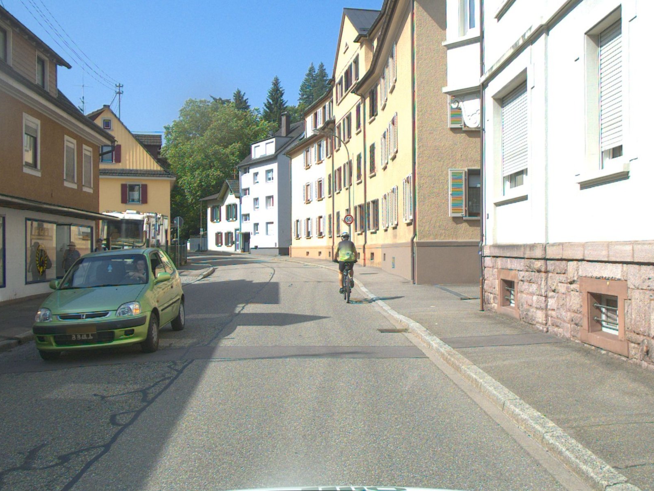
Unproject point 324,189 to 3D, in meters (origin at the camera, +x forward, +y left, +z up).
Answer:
(51.61, 0.22, 4.18)

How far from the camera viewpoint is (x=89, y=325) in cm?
908

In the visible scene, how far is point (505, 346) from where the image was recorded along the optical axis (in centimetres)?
878

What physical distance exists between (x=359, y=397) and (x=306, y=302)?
10400 mm

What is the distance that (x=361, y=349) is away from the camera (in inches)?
375

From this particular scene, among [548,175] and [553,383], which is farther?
[548,175]

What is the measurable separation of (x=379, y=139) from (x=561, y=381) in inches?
1097

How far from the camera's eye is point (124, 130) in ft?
152

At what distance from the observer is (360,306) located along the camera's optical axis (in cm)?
1600

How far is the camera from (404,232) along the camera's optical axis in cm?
2584

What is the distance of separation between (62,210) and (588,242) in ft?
46.6

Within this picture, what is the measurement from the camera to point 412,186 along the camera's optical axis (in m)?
22.9

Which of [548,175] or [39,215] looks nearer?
[548,175]

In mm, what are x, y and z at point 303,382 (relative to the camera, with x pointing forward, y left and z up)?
(7257, 264, -1430)

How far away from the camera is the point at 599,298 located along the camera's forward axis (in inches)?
324

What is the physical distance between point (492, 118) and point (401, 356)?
585cm

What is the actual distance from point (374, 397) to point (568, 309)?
3818 millimetres

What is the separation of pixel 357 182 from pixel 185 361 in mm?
31209

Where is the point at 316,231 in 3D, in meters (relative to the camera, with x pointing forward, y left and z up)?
(53.77, 0.85, 1.09)

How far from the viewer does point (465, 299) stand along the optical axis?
57.0 ft

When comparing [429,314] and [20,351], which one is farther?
[429,314]

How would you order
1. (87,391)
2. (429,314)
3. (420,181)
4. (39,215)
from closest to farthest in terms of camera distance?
(87,391)
(429,314)
(39,215)
(420,181)

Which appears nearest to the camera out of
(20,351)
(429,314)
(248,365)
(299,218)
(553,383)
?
(553,383)
